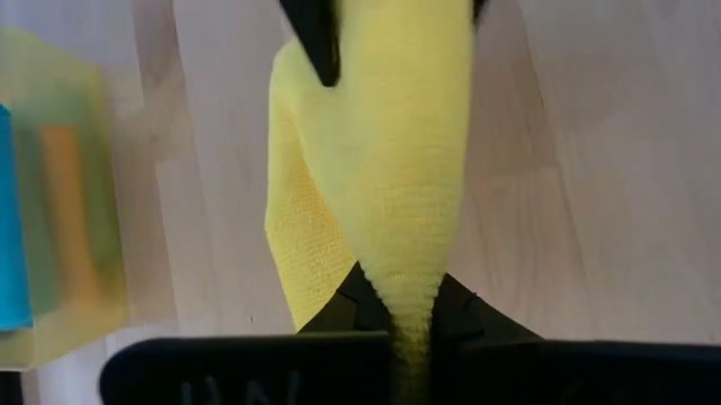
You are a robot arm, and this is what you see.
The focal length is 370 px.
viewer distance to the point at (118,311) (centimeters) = 30.3
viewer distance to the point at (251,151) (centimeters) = 25.2
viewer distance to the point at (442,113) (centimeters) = 9.4
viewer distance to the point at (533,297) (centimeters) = 18.4
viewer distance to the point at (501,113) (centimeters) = 18.9
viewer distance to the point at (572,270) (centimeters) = 17.7
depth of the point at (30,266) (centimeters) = 24.6
